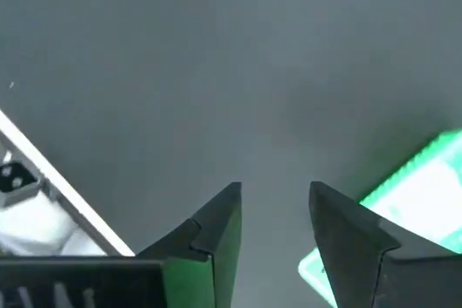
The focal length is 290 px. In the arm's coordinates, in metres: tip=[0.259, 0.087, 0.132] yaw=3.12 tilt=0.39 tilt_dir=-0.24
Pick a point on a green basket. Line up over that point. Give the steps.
Green basket: pixel (441, 199)
Spot straight below the gripper: (333, 131)
Error right in the picture ≈ 0.084 m
Error up in the picture ≈ -0.047 m
Picture right, in the arm's axes = (cos(yaw), sin(yaw)) = (cos(3.12), sin(3.12)) = (-1.000, 0.022)
Picture up, in the arm's axes = (-sin(yaw), cos(yaw)) = (-0.022, -1.000)
Move = error right × picture right + error up × picture up = 0.084 × (-1.000, 0.022) + (-0.047) × (-0.022, -1.000) = (-0.083, 0.049) m
Target = tip + move = (0.259, 0.087) + (-0.083, 0.049) = (0.176, 0.136) m
Distance to move = √((-0.083)² + 0.049²) = 0.096 m
Lined up before the move (within 0.02 m)? 0.096 ≥ 0.02, so no
